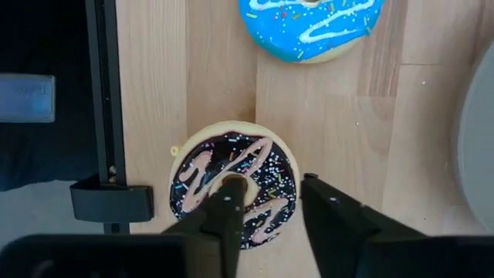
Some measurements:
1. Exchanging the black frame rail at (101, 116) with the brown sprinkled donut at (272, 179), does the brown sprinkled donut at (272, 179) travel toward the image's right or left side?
left
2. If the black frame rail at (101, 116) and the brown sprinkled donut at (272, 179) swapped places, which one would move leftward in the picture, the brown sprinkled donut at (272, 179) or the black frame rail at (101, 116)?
the brown sprinkled donut
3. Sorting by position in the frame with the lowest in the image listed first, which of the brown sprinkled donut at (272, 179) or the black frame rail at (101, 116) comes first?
the brown sprinkled donut
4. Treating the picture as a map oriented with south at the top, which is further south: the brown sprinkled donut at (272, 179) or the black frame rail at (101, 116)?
the black frame rail
